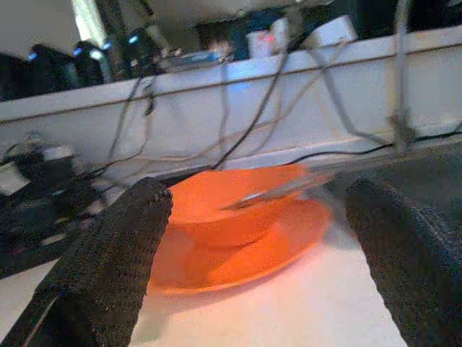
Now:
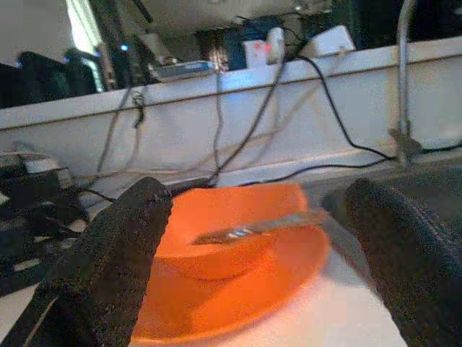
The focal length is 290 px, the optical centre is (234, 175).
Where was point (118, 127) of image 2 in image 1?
[128, 116]
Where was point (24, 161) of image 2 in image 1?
[40, 149]
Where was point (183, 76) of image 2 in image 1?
[191, 67]
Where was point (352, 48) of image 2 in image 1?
[352, 38]
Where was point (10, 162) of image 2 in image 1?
[27, 149]
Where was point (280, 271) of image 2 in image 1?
[285, 240]
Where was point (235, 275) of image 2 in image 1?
[244, 244]
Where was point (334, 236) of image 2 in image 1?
[334, 212]
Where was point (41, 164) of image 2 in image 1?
[56, 151]
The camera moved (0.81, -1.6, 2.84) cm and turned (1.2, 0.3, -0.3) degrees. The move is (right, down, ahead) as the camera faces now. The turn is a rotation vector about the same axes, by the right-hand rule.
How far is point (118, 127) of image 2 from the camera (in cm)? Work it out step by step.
Match in image 1: (128, 116)
Lens distortion: small
Without the rotation = (128, 116) rotated by (-1.2, -0.3, 0.3) degrees = (127, 122)
Parallax in x = 127 - 118 = 9 px, too small to triangulate
Depth by eye ≈ 58.4 cm
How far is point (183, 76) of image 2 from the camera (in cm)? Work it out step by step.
Match in image 1: (191, 67)
Lens distortion: small
Without the rotation = (191, 67) rotated by (-1.2, -0.3, 0.3) degrees = (190, 74)
Parallax in x = 190 - 183 = 7 px, too small to triangulate
Depth by eye ≈ 53.2 cm
